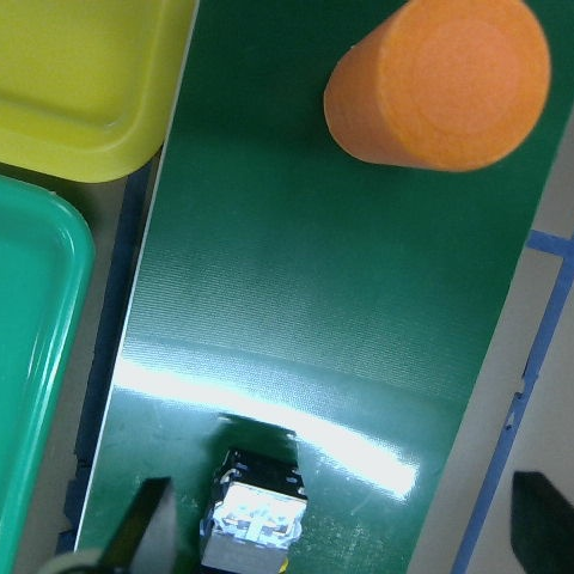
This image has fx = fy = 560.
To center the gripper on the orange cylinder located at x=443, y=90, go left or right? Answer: Right
